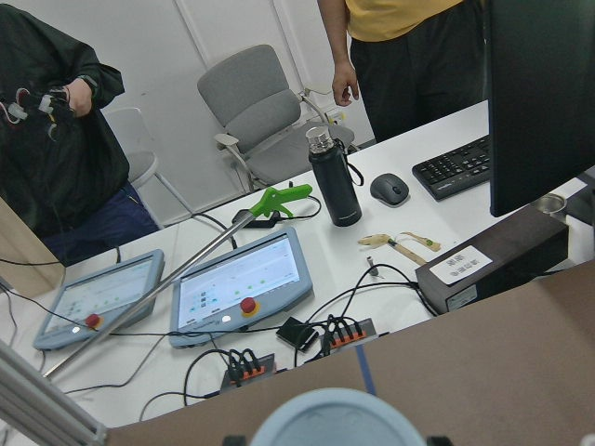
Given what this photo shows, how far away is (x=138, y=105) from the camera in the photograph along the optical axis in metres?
2.20

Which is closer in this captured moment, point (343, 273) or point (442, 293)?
point (442, 293)

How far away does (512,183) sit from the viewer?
0.59 metres

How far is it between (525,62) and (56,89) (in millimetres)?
1166

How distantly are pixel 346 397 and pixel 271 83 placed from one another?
2.12 meters

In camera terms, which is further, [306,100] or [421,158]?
[306,100]

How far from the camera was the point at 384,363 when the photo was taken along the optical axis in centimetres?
54.4

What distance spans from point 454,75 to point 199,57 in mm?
1381

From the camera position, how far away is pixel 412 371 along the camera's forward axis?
0.52m

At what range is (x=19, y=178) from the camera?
4.114ft

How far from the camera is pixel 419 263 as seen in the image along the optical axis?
78.8 cm

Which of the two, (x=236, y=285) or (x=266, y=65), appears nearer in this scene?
(x=236, y=285)

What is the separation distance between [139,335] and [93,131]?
30.44 inches

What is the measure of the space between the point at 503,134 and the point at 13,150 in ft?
4.16

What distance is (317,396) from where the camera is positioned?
7.75 inches

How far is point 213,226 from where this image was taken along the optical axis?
3.787 feet

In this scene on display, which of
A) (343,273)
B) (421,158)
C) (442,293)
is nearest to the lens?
(442,293)

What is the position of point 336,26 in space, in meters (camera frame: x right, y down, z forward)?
(0.107, -0.560, 1.232)

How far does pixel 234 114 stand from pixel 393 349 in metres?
1.75

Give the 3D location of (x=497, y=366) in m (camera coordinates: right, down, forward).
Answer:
(0.228, 0.166, 0.492)

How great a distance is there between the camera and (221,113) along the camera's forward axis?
81.65 inches

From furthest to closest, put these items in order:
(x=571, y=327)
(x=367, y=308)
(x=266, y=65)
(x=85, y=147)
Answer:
1. (x=266, y=65)
2. (x=85, y=147)
3. (x=367, y=308)
4. (x=571, y=327)

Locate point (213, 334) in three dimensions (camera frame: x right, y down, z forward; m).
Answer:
(-0.158, 0.211, 0.798)
